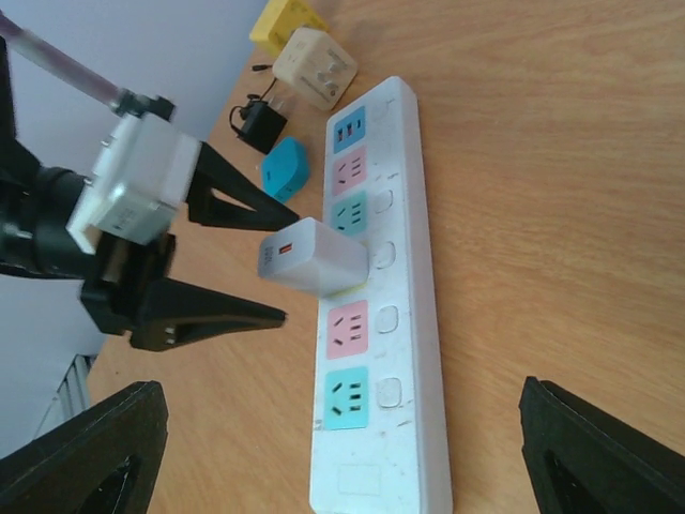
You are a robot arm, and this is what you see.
Q1. What depth does the camera see the strip at (x=398, y=257) at? Reply in plain English.
A1. I'd estimate 257 mm.

Q2. Kindly provide the distance between the strip at (x=398, y=257) and the beige adapter at (x=316, y=66). Reply in plain English.
A2. I'd say 232 mm.

Q3. is the surface at (x=23, y=443) nearer to camera compared to the beige adapter at (x=316, y=66)
(Y/N)
A3. N

